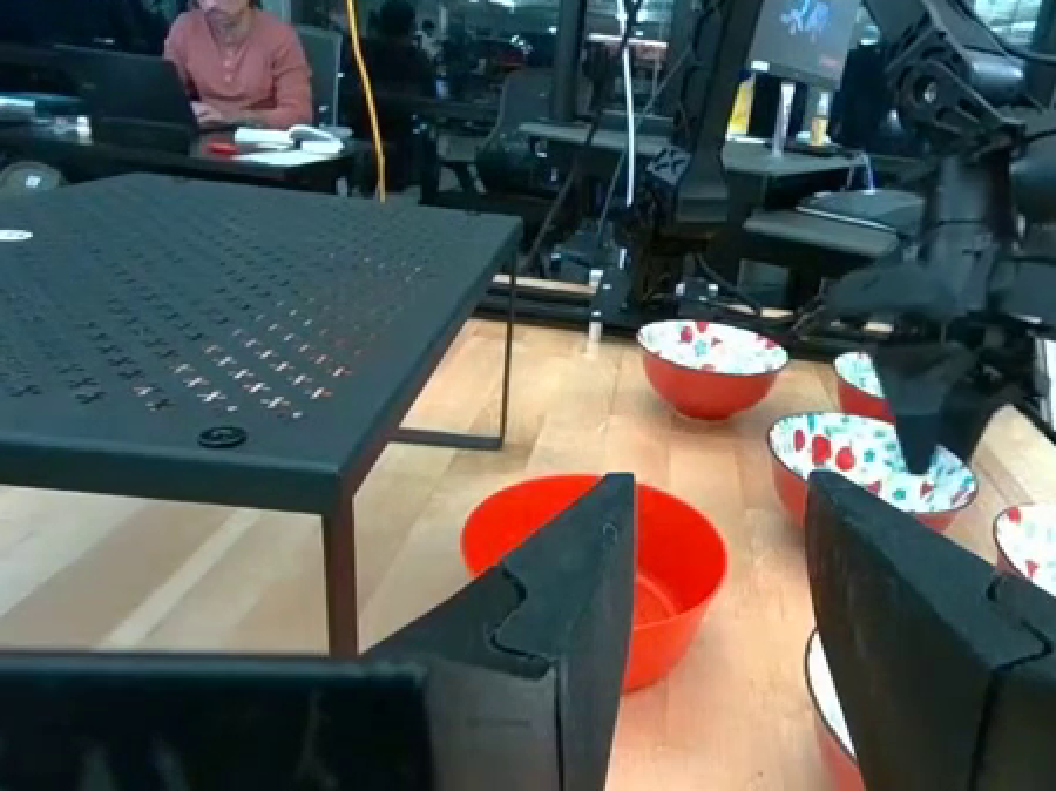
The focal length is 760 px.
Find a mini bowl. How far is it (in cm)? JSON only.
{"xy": [693, 372], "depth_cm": 55.1}
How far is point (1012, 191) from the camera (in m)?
0.437
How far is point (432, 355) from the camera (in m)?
0.239
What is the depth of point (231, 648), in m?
0.316
